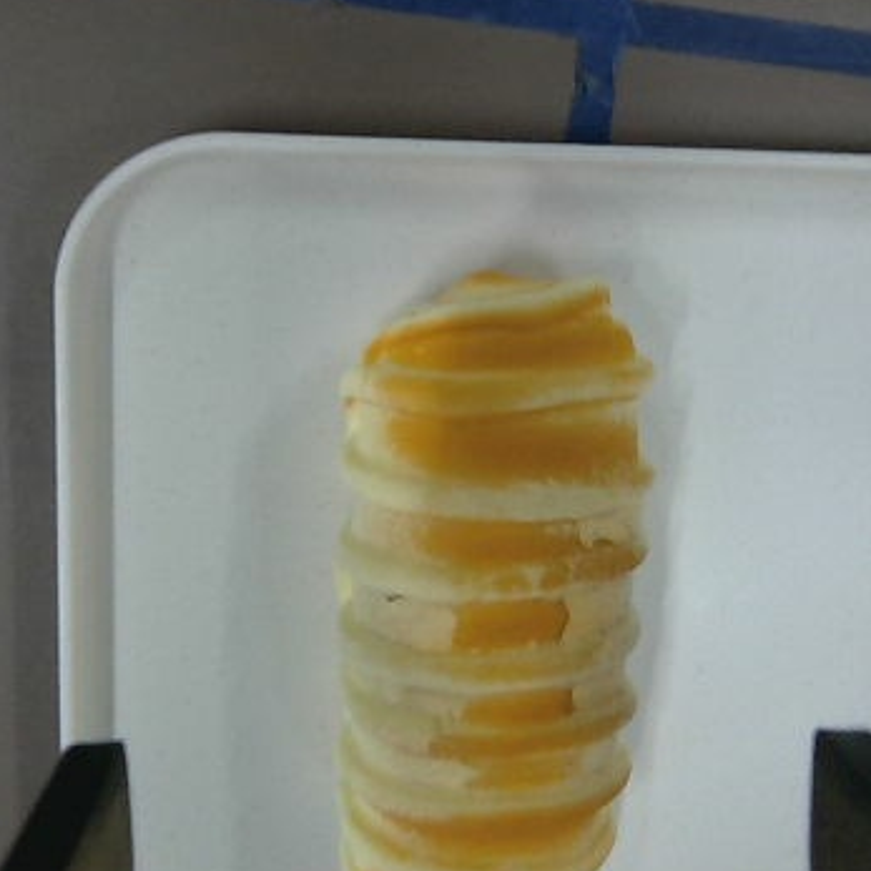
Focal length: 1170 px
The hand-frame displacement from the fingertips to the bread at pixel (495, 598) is 1.1 cm to the right, 0.1 cm up and 6.9 cm forward.
